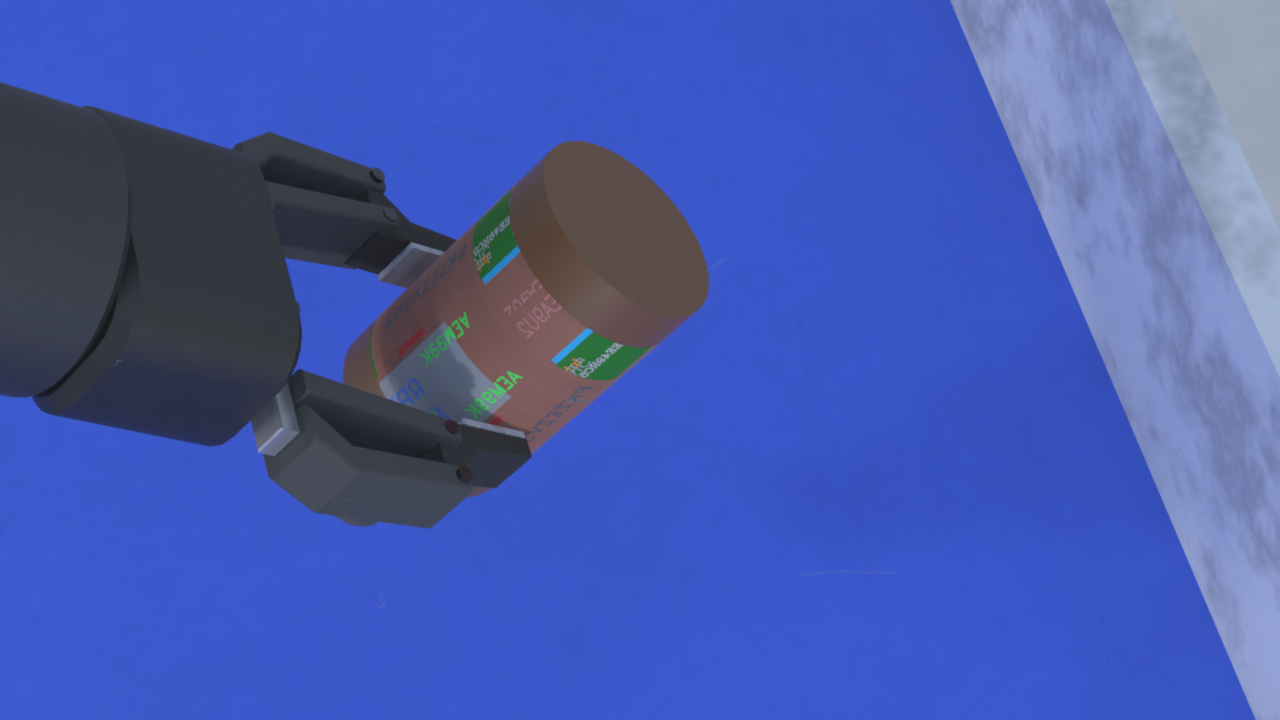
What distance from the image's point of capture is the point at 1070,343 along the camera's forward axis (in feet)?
2.69

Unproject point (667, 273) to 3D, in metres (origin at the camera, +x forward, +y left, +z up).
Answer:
(0.621, -0.008, 0.024)

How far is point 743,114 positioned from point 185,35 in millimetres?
220

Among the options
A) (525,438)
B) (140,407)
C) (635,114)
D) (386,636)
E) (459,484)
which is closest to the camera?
(140,407)

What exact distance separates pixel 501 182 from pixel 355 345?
0.21 metres

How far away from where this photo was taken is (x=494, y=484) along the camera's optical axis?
637 mm

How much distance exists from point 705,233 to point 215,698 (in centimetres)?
24.6

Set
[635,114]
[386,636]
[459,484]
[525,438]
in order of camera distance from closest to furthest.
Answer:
[459,484]
[525,438]
[386,636]
[635,114]

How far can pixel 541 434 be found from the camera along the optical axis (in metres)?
0.64

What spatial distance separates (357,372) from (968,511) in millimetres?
247

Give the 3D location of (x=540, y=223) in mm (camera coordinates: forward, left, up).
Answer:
(602, 26, 36)

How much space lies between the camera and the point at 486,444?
24.39 inches

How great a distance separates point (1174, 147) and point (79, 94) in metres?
0.42

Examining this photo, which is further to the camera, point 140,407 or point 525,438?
point 525,438

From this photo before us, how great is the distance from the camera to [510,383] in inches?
24.41

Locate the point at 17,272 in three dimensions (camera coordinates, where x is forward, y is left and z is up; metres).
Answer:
(0.515, 0.142, 0.020)

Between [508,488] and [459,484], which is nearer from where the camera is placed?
[459,484]

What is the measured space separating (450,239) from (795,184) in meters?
0.22

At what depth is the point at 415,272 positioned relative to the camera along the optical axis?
66.1 cm

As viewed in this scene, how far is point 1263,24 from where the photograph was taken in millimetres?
1958

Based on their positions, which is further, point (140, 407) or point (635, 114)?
point (635, 114)

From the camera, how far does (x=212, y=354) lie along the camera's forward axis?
55.1 centimetres

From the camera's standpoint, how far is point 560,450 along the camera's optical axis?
0.80m
